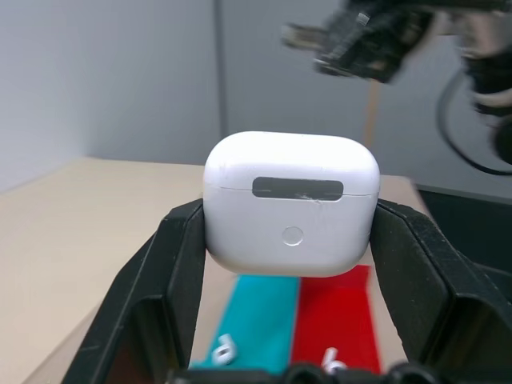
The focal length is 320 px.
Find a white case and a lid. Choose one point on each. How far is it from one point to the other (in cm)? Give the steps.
White case: pixel (290, 198), depth: about 8.6 cm
Lid: pixel (248, 156), depth: about 8.5 cm
Difference in the image plane: about 1.6 cm
Depth difference = 8.6 - 8.5 = 0.1 cm
Total distance = sqrt(difference in the image plane^2 + depth difference^2) = sqrt(1.6^2 + 0.1^2) = 1.6 cm
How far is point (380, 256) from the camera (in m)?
0.09
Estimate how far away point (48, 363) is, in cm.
28.4
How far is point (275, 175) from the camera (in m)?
0.09
